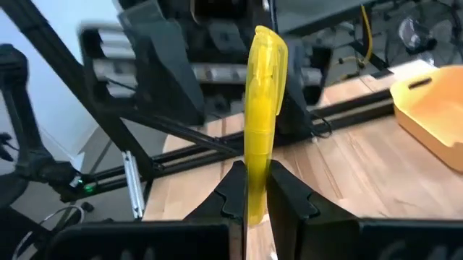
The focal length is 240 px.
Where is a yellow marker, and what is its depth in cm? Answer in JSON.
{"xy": [268, 61], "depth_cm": 8.3}
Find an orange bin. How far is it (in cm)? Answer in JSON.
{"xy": [427, 94], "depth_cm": 48.3}
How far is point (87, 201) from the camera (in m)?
2.016
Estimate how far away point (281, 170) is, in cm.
9.3
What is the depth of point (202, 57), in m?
0.174
